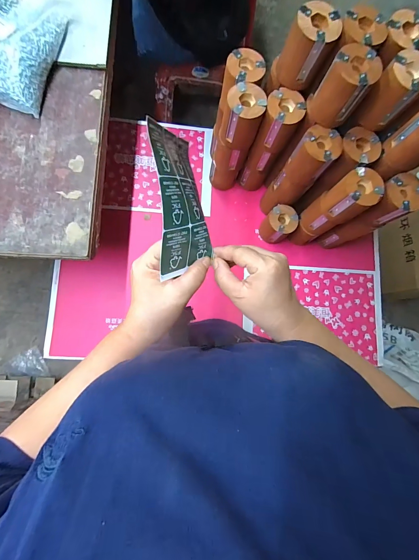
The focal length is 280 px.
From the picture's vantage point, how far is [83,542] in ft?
0.395

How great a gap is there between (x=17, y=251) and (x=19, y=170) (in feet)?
0.538

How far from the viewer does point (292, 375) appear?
200mm

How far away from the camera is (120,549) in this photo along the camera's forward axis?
0.117 metres

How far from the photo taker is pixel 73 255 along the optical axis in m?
0.541

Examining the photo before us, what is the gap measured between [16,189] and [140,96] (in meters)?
1.047

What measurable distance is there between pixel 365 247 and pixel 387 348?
20.30 inches

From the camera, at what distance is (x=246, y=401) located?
0.180 metres

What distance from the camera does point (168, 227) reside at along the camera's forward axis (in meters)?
0.240

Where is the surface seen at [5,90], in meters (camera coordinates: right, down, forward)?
(-0.392, -0.364, 0.534)

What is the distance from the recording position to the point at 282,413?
0.171m

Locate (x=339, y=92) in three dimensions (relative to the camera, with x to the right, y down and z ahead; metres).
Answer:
(0.220, -0.317, 0.470)

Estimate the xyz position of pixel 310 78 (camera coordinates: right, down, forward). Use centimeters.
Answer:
(19.4, -38.4, 53.0)

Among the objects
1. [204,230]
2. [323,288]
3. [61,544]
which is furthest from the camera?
[323,288]

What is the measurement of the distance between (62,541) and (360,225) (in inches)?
28.23

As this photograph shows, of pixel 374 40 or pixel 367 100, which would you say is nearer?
pixel 374 40

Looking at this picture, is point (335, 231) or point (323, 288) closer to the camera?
point (335, 231)

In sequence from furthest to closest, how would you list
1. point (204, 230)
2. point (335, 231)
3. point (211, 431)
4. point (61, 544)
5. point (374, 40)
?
1. point (335, 231)
2. point (374, 40)
3. point (204, 230)
4. point (211, 431)
5. point (61, 544)

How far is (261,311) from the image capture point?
27.1 centimetres

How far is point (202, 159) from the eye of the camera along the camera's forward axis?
84.1 cm

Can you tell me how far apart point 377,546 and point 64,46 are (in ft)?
2.837

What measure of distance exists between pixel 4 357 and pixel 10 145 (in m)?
0.900

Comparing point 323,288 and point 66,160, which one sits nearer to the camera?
point 66,160
